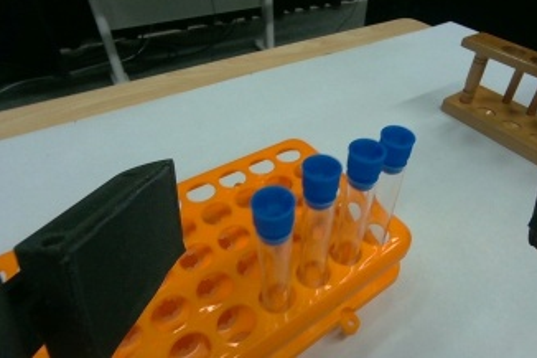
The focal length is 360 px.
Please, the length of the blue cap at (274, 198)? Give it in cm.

2.0

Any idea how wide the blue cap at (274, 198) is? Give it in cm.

1.4

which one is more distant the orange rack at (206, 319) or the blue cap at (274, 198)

orange rack

